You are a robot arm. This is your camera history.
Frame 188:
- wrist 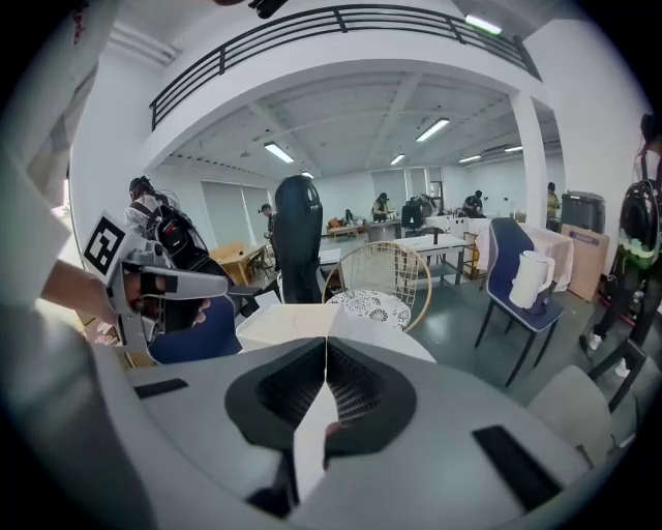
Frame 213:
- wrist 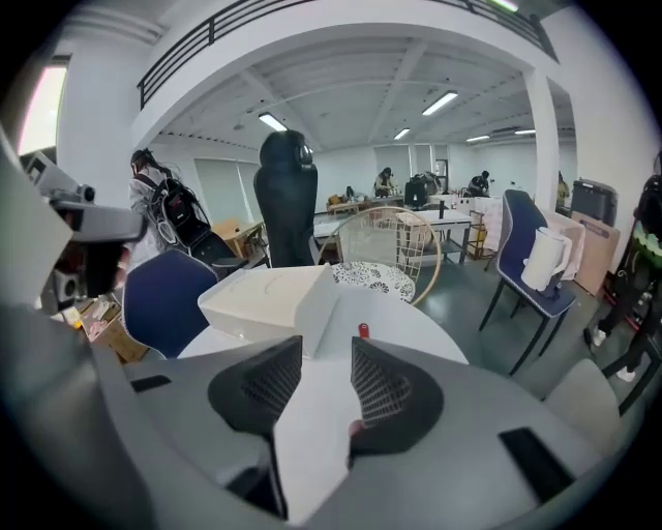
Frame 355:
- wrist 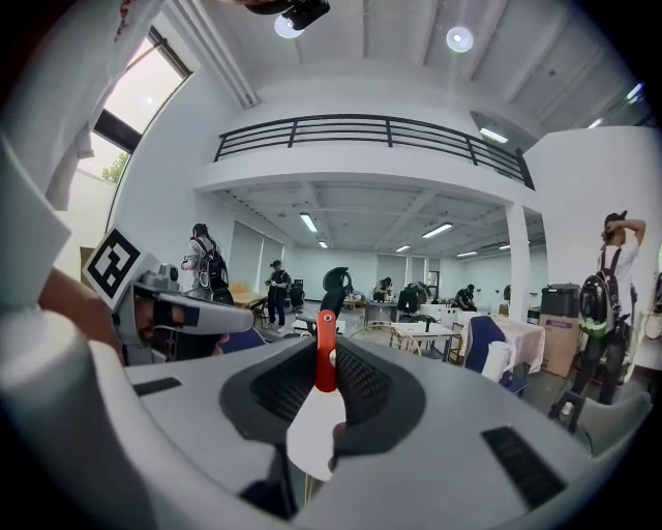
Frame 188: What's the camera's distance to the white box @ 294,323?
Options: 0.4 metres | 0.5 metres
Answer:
0.4 metres
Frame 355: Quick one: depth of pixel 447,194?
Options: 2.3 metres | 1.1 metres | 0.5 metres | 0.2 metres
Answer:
2.3 metres
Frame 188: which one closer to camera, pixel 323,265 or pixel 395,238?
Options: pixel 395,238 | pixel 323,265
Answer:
pixel 323,265
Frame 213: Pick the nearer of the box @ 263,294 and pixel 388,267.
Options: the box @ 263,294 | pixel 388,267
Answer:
the box @ 263,294
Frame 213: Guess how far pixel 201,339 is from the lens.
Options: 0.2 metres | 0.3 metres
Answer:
0.3 metres
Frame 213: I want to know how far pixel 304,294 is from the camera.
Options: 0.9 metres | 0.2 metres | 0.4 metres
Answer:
0.2 metres
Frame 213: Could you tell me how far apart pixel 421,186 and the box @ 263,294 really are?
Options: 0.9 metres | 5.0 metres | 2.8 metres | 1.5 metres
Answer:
5.0 metres
